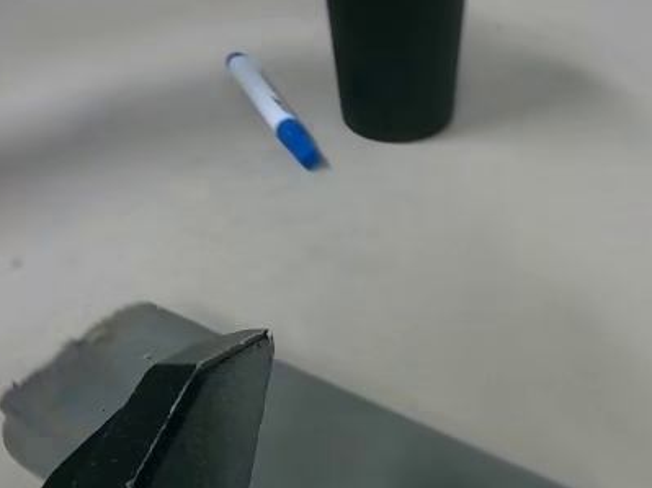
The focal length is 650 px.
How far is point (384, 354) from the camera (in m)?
0.212
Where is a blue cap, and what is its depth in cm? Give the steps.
Location: (293, 134)
Edges: (281, 122), (319, 164)
Apparent size = √((319 − 281)² + (164 − 122)²) = 57 px
Physical size ≈ 2.6 cm
Depth = focal length × physical size / apparent size = 650 × 2.6 / 57 = 29.6 cm
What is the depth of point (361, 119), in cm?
31.1
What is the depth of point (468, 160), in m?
0.305
